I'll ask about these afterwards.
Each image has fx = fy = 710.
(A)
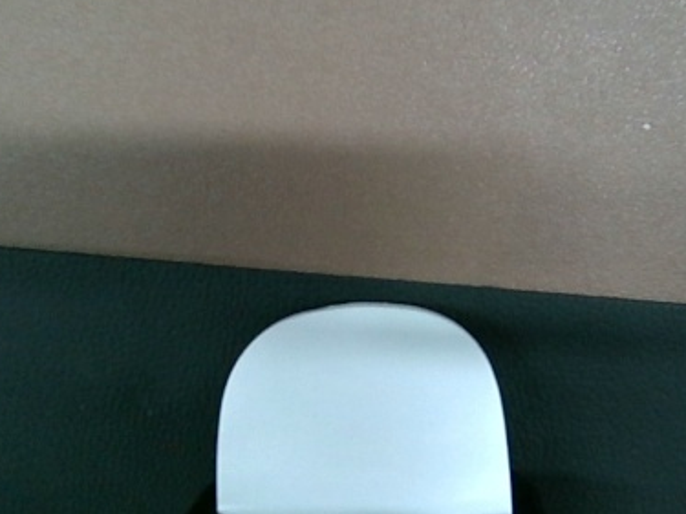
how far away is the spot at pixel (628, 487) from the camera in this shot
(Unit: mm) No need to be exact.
153 millimeters.
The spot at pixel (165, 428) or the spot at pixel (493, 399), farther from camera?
The spot at pixel (165, 428).
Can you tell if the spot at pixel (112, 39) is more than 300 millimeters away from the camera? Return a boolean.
False
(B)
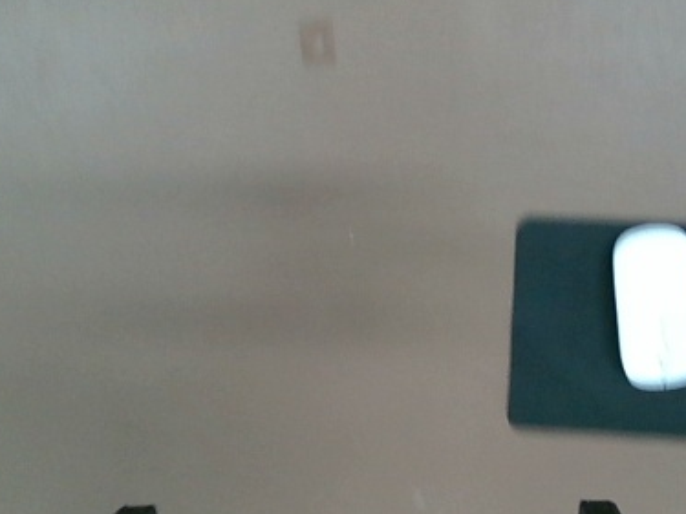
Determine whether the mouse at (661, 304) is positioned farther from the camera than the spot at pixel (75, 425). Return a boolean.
False
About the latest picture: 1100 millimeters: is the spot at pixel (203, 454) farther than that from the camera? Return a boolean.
False
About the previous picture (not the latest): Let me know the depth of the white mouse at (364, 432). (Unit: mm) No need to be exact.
136 millimeters.
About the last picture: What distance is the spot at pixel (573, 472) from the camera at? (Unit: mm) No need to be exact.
528 millimeters.
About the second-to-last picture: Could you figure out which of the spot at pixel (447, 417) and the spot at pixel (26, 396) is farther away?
The spot at pixel (26, 396).
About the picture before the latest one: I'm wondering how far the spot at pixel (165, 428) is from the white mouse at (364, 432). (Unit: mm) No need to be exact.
50 millimeters.
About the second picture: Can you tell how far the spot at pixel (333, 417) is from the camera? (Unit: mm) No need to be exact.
555 millimeters.
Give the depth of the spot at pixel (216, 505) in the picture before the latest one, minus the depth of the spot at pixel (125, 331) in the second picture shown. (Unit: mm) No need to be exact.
-426 millimeters.
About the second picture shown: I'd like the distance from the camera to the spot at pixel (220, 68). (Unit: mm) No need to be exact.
507 millimeters.
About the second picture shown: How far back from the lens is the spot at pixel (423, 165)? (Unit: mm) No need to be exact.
494 millimeters.
